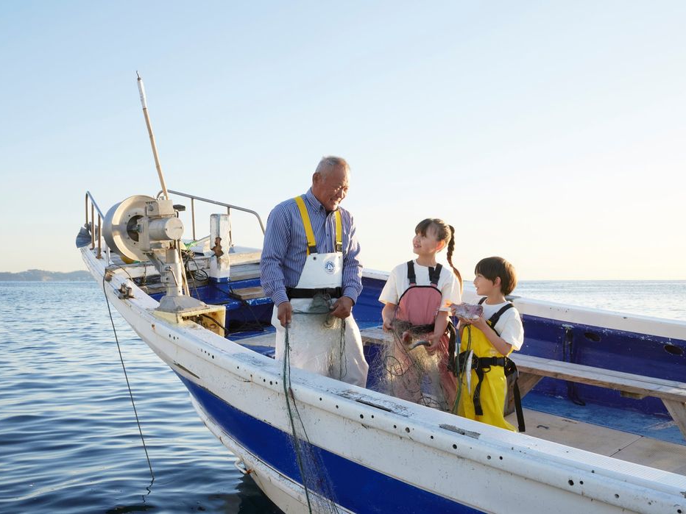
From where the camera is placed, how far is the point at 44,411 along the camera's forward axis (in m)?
7.68

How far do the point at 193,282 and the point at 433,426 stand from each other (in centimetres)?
536

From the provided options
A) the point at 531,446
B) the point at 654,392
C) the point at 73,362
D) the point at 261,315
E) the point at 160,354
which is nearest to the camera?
the point at 531,446

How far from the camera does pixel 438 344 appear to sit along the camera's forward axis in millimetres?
3384

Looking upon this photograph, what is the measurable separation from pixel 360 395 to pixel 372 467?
0.31 m

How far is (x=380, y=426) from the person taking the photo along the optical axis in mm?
2436

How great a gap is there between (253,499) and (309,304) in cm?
254

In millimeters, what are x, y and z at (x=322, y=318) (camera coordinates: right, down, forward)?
(-125, 363, 3430)

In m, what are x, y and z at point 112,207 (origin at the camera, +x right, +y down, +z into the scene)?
(-1.68, -0.36, 4.18)

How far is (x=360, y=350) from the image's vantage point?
361cm

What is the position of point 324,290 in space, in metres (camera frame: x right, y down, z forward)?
(-0.11, 0.20, 3.47)

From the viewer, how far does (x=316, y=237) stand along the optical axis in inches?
135

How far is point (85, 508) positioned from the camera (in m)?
4.72

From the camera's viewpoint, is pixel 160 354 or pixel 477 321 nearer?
pixel 477 321

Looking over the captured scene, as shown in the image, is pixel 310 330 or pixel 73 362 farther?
pixel 73 362

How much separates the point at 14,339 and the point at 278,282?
15.8m

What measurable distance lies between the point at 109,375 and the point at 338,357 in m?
8.27

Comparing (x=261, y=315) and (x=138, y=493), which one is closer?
(x=138, y=493)

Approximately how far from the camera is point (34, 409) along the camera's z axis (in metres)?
7.79

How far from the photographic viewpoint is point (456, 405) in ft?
10.2

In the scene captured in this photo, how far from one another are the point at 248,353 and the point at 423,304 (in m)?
1.07

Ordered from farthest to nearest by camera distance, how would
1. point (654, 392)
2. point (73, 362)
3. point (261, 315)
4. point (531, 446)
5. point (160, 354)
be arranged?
point (73, 362)
point (261, 315)
point (160, 354)
point (654, 392)
point (531, 446)

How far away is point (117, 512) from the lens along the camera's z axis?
4.70m
